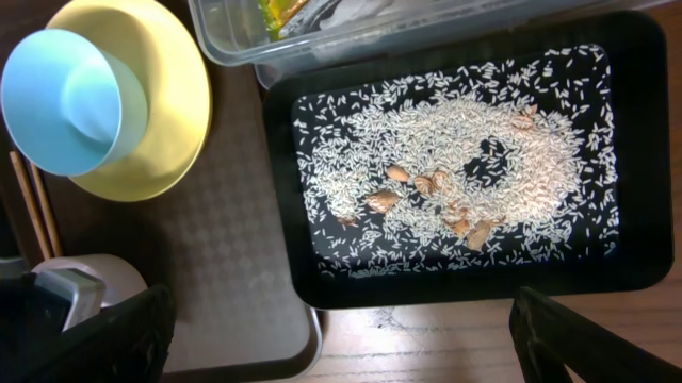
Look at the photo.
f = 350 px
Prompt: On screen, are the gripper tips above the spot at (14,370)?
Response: Yes

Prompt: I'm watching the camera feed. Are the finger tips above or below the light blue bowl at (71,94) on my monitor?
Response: Below

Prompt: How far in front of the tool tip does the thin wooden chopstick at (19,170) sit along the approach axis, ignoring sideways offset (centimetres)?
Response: 26 centimetres

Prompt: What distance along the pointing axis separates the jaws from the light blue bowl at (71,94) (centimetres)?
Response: 27 centimetres

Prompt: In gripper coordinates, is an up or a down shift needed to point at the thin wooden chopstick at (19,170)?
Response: Down

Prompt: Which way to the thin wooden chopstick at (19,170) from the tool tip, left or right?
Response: Left

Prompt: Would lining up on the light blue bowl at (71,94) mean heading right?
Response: No

